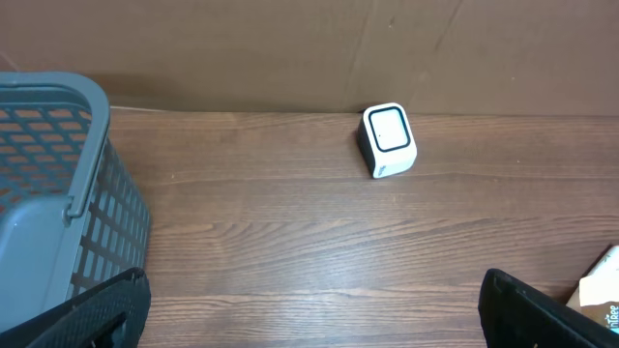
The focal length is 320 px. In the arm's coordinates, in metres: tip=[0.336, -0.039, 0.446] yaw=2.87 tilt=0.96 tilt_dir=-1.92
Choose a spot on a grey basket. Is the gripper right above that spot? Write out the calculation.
Grey basket: pixel (75, 217)
Spot straight below the gripper: (278, 334)
Error right in the picture ≈ -0.202 m
Error up in the picture ≈ 0.088 m
Picture right, in the arm's axes = (cos(yaw), sin(yaw)) = (cos(2.87), sin(2.87)) = (-0.963, 0.268)
Picture up, in the arm's axes = (-sin(yaw), cos(yaw)) = (-0.268, -0.963)
Move = error right × picture right + error up × picture up = -0.202 × (-0.963, 0.268) + 0.088 × (-0.268, -0.963) = (0.171, -0.139) m
Target = tip + move = (0.336, -0.039) + (0.171, -0.139) = (0.507, -0.178) m
Length of the move = √(0.171² + (-0.139)²) = 0.220 m
Lined up (within 0.02 m)? 0.220 ≥ 0.02, so no
